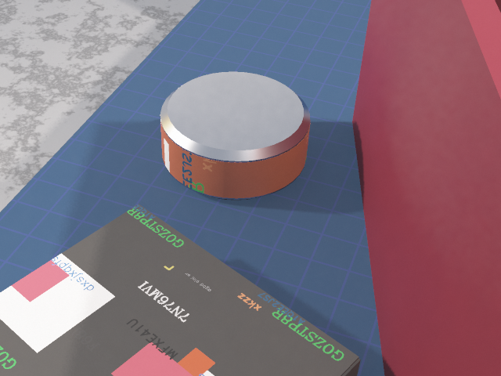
What distance is the can from the camera at?
A) 226 millimeters B) 718 millimeters C) 403 millimeters D) 126 millimeters
C
is the can over 54 millimeters wide
A) No B) Yes
B
